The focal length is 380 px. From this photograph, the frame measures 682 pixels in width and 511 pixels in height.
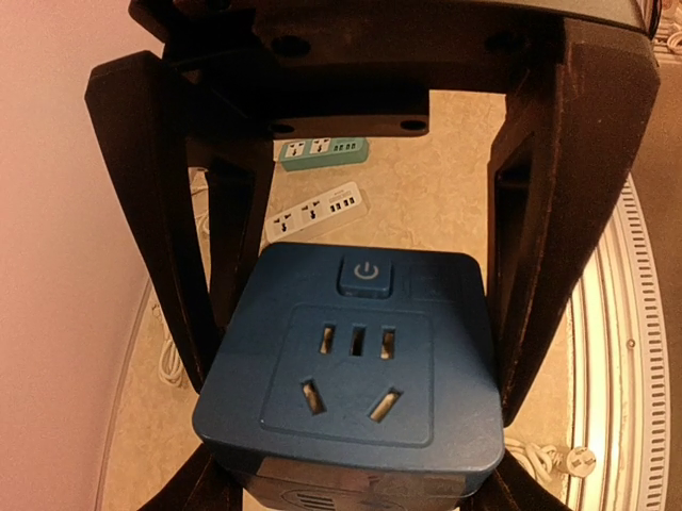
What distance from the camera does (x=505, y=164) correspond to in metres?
0.073

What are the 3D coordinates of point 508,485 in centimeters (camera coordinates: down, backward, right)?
(4.6, -6.0, 3.3)

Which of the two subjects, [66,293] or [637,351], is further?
[66,293]

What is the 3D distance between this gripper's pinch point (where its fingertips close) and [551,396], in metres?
0.374

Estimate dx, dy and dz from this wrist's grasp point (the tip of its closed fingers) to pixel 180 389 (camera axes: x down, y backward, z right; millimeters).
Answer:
(161, -444, -259)

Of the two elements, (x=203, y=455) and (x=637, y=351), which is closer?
(x=203, y=455)

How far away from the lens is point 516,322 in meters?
0.060

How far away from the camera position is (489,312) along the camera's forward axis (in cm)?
8.1

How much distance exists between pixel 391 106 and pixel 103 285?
0.685 m

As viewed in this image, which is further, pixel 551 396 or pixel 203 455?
pixel 551 396

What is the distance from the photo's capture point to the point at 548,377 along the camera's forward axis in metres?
0.375

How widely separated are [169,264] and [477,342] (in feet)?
0.209

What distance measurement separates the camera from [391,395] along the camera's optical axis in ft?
0.217

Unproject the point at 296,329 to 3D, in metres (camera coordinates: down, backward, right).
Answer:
(0.015, -0.078, -0.010)

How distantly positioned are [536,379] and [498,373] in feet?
1.261

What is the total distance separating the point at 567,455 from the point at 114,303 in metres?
0.738

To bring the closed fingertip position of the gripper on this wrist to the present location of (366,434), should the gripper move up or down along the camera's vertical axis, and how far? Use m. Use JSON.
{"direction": "up", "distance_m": 0.019}

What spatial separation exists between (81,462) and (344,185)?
68.0cm

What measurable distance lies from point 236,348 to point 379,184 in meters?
0.540

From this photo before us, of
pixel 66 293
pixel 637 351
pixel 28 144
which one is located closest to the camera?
pixel 637 351

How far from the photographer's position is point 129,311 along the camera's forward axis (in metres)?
0.649

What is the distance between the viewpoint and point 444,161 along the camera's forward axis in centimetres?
57.0

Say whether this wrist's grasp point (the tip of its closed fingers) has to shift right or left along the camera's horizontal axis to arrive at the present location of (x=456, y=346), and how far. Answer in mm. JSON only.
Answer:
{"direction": "right", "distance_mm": 22}

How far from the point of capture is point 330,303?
82 millimetres

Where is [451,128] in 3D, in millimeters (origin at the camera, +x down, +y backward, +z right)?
(-218, -598, 185)

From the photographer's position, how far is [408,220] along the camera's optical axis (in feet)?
1.775

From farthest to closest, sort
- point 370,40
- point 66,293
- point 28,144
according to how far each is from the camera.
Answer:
point 66,293 → point 28,144 → point 370,40
